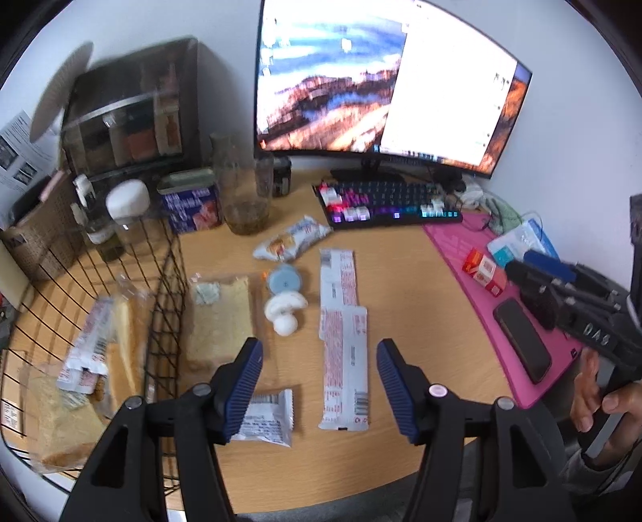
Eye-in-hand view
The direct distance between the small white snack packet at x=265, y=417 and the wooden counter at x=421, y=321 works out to 0.232 m.
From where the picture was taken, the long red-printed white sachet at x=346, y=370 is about 0.246 m away.
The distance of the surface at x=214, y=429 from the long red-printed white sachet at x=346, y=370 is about 0.202 m.
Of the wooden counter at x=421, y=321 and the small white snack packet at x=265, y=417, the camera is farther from the wooden counter.
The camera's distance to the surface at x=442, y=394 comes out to 0.071 m.
